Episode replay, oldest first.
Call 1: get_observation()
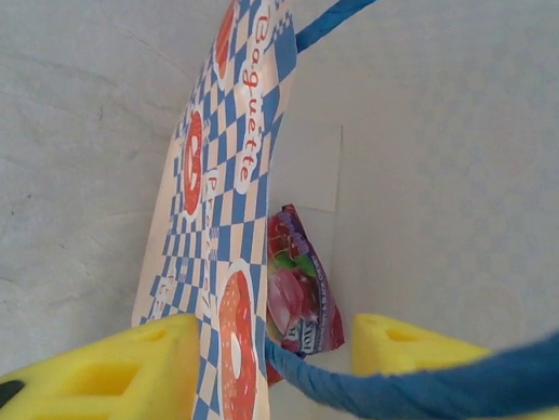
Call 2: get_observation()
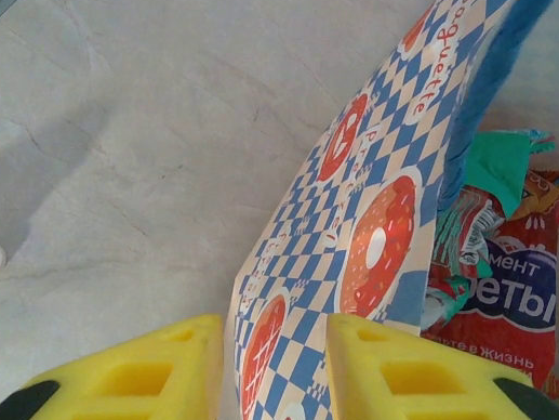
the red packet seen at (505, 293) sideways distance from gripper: right by 14.2cm
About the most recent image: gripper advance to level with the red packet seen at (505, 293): 13.0cm
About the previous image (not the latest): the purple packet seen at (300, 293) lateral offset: right by 2.2cm
